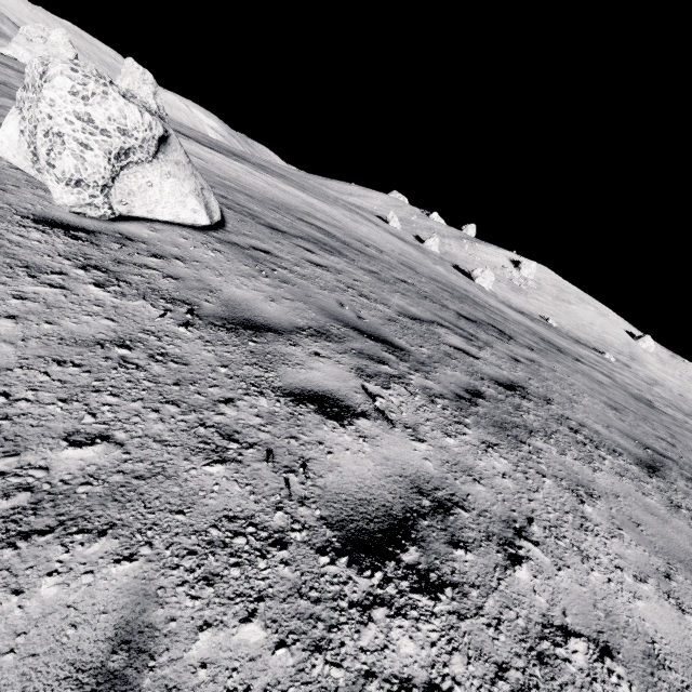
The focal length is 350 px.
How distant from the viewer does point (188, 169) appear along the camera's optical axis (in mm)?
4227

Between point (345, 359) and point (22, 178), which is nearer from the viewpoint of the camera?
point (345, 359)

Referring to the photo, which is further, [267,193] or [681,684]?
[267,193]

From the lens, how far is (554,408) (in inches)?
209

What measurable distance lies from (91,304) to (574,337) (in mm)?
48790

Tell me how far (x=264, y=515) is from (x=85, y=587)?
675mm

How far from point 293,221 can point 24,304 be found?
9256mm

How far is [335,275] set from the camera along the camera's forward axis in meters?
6.80

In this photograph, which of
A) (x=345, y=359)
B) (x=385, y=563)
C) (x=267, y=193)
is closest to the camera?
(x=385, y=563)

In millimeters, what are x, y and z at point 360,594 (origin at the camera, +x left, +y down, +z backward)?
(-62, 1060, -1479)

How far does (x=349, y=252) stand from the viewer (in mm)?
10398

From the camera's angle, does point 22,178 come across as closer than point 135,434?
No

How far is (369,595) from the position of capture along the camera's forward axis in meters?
1.49

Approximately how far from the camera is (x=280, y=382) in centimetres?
262

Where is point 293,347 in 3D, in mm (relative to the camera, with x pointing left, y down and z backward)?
(483, 15, -3188)

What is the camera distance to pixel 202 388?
222cm

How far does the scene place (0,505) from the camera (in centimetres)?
125

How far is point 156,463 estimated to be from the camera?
1637 mm

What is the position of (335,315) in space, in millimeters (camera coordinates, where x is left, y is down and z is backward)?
(133, -400, -4492)

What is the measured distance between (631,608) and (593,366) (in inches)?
846

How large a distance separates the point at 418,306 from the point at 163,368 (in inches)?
249

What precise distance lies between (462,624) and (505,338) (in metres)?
9.68

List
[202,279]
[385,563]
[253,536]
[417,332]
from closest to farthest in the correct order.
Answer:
[253,536], [385,563], [202,279], [417,332]
